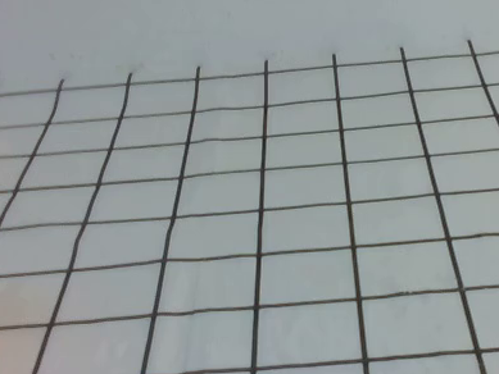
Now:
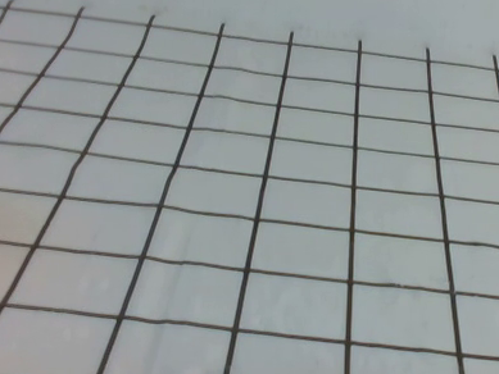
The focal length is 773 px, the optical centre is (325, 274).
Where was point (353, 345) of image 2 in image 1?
[370, 361]
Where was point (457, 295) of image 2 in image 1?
[466, 291]
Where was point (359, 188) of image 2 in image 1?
[355, 203]
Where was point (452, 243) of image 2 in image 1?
[454, 240]
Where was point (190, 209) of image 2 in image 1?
[193, 257]
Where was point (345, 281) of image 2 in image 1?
[354, 298]
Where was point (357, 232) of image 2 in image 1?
[358, 247]
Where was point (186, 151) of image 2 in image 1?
[181, 201]
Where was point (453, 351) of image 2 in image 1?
[471, 349]
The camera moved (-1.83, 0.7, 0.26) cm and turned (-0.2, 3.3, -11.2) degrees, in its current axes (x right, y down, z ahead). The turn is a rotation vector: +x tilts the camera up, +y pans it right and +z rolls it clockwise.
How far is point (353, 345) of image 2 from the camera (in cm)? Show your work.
Match in image 1: (370, 361)
Lens distortion: small
Without the rotation = (370, 361) rotated by (0.2, -3.3, 11.2) degrees = (308, 361)
Disparity in x = 308 - 353 = -45 px
Pixels from centre = 308 - 325 = -17 px
Depth = (focal length * move right - pixels from centre * move ahead) / disparity = (773 * (-1.83) - (-17) * 0.26) / (-45) = (-1414.59 - (-4.42)) / (-45) = -1410.17 / (-45) = 31.3 cm
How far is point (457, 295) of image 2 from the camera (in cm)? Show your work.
Match in image 1: (466, 291)
Lens distortion: small
Without the rotation = (466, 291) rotated by (0.2, -3.3, 11.2) degrees = (415, 311)
Disparity in x = 415 - 457 = -42 px
Pixels from centre = 415 - 325 = 90 px
Depth = (focal length * move right - pixels from centre * move ahead) / disparity = (773 * (-1.83) - 90 * 0.26) / (-42) = (-1414.59 - 23.4) / (-42) = -1437.99 / (-42) = 34.2 cm
